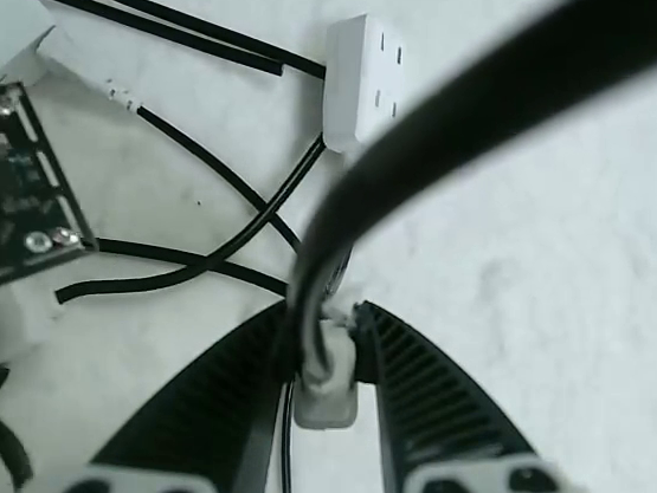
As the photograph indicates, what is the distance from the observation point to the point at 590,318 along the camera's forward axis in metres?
0.213

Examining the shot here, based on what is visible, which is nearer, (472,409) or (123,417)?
(472,409)

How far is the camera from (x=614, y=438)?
0.208 meters

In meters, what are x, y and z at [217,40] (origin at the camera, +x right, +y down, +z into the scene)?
(-0.046, -0.085, 0.224)

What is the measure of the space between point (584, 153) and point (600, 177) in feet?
0.041

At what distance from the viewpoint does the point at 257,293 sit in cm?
21.5

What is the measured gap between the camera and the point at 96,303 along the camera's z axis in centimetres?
21.5

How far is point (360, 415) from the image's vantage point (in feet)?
0.688

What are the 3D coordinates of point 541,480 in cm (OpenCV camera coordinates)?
(3.1, 3.4, 7.6)

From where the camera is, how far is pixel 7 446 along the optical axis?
0.685 ft

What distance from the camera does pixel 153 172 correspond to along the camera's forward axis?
8.66 inches

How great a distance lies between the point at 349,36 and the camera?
0.683 feet

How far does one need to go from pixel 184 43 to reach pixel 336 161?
79 mm

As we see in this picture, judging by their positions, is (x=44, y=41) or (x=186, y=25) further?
(x=186, y=25)

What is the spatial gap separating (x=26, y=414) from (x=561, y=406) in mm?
208

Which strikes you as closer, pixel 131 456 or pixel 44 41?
pixel 131 456

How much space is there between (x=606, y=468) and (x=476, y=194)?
121 mm

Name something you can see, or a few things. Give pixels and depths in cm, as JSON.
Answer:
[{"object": "white corded plug", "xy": [326, 400], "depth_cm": 12.5}]
